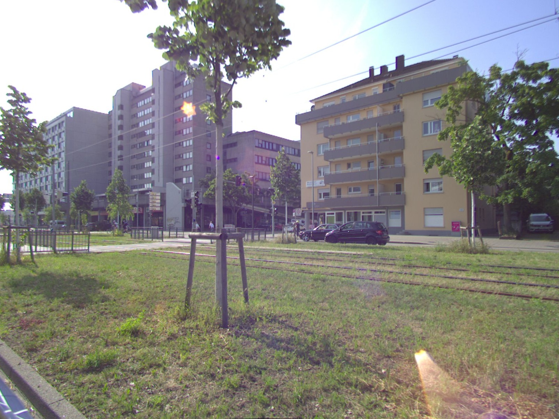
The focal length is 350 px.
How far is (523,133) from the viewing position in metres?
24.2

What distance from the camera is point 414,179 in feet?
115

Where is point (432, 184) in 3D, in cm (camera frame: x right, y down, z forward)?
(1481, -231, 3422)

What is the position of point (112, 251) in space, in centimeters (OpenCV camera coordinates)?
(-827, 205, 1705)

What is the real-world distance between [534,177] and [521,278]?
85.3ft

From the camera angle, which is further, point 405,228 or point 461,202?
point 405,228

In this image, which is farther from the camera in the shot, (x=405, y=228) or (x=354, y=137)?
(x=354, y=137)

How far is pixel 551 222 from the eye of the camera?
105ft

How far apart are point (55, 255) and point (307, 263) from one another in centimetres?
1069

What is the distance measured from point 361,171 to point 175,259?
3086 cm

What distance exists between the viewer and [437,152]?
33746 mm

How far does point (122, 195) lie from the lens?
33952 millimetres

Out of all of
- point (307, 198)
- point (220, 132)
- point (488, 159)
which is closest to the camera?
point (220, 132)

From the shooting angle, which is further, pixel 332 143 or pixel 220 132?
pixel 332 143

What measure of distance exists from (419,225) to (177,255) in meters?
26.6

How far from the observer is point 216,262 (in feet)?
40.9

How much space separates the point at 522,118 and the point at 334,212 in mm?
20547

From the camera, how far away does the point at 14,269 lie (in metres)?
9.04

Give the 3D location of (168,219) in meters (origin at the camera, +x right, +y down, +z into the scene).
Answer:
(-19.22, 1.70, 60.11)

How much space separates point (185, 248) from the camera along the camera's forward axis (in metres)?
19.1

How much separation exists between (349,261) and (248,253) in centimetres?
549

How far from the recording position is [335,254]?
48.1 feet

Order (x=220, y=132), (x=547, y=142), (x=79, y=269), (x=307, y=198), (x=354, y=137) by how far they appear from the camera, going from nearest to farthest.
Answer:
1. (x=220, y=132)
2. (x=79, y=269)
3. (x=547, y=142)
4. (x=354, y=137)
5. (x=307, y=198)
